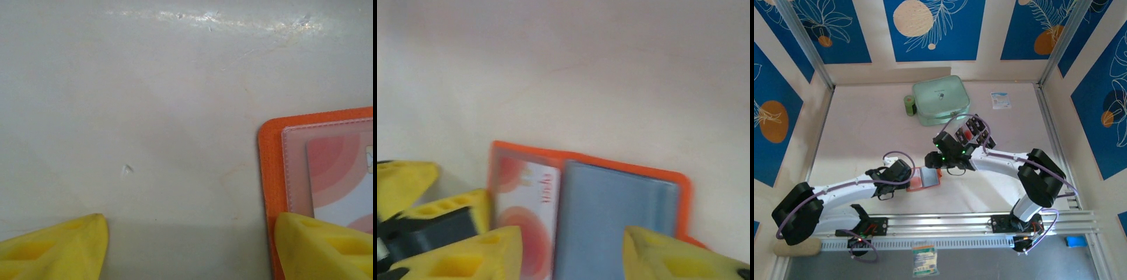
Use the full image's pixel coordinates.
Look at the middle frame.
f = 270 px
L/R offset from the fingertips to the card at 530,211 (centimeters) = left by 3
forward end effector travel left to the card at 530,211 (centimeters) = 7
